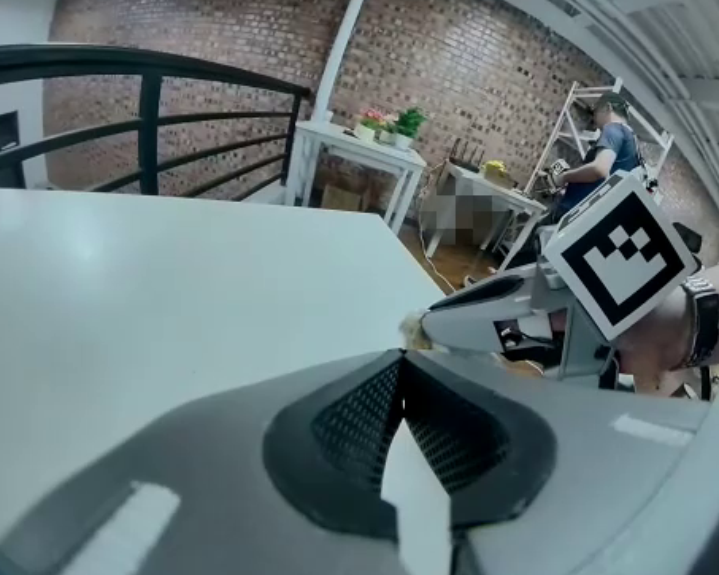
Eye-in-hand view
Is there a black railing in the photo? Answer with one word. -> Yes
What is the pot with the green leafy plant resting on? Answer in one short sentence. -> It is resting on a white table.
Do you think the point seen at (411, 329) or the point at (524, 175) is closer to the camera? -> The point seen at (411, 329).
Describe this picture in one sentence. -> A wide-angle view from a gripper shows a white table, a second gripper with a marker cube, and a room where a person stands in the background.
